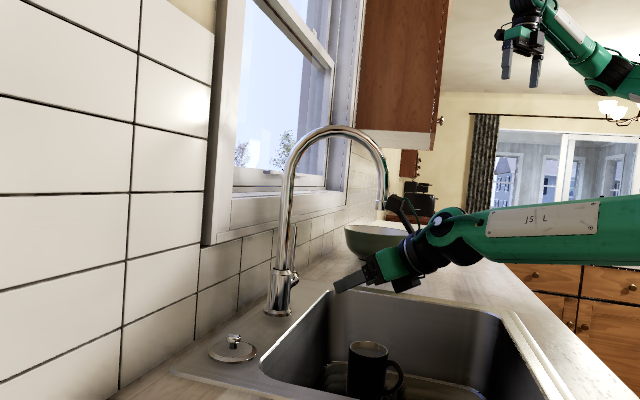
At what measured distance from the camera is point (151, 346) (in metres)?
0.495

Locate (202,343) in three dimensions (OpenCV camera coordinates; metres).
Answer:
(-0.172, 0.210, 0.582)

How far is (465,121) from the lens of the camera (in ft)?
16.999

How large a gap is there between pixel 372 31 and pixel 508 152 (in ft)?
29.788

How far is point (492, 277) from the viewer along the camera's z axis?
4.005ft

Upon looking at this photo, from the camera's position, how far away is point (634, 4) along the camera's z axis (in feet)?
8.327

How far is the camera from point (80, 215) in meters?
0.374

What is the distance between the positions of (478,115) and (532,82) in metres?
4.275

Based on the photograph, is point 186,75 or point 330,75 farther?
point 330,75

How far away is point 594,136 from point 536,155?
16.145ft

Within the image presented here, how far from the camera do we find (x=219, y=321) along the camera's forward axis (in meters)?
0.662

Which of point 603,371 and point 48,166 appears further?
point 603,371

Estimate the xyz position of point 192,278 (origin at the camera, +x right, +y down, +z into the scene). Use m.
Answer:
(-0.183, 0.112, 0.570)

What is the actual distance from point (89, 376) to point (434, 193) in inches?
205.52

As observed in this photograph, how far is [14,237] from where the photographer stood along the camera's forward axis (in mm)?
315

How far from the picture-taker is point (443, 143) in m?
5.261

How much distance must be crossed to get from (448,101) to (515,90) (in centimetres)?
79.2

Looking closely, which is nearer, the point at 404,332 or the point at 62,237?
the point at 62,237

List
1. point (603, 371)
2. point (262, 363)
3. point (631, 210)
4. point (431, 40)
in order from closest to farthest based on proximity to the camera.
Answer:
1. point (631, 210)
2. point (262, 363)
3. point (603, 371)
4. point (431, 40)

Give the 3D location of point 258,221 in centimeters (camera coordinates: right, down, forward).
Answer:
(-11.7, 4.1, 75.9)

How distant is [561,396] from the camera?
20.41 inches

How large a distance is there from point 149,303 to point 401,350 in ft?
2.028

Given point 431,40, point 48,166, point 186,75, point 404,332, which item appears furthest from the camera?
point 431,40
